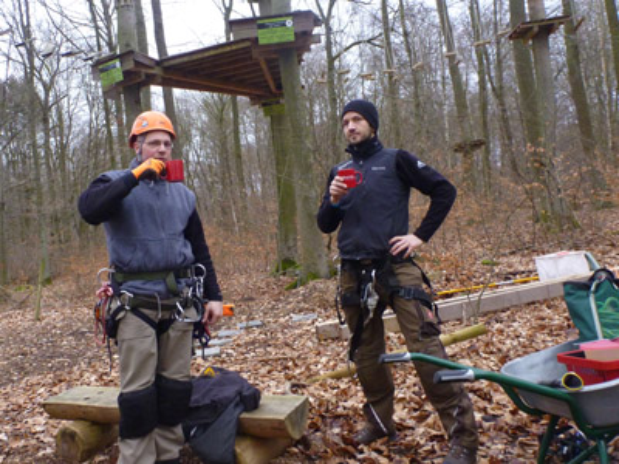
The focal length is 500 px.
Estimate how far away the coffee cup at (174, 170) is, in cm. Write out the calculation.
Endpoints: (174, 159), (174, 182)
True size ≈ 10.1 cm
Size in pixels = 182 - 159 = 23 px
Depth = focal length × true size / size in pixels = 500 × 10.1 / 23 = 219.6 cm
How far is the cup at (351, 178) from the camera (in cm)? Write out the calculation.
Endpoints: (337, 176), (362, 176)
True size ≈ 11.5 cm
Size in pixels = 362 - 337 = 25 px
Depth = focal length × true size / size in pixels = 500 × 11.5 / 25 = 230.0 cm
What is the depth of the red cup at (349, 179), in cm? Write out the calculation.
Endpoints: (337, 176), (362, 176)
True size ≈ 11.5 cm
Size in pixels = 362 - 337 = 25 px
Depth = focal length × true size / size in pixels = 500 × 11.5 / 25 = 230.0 cm
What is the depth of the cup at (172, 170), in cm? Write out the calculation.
Endpoints: (174, 159), (174, 182)
True size ≈ 10.1 cm
Size in pixels = 182 - 159 = 23 px
Depth = focal length × true size / size in pixels = 500 × 10.1 / 23 = 219.6 cm
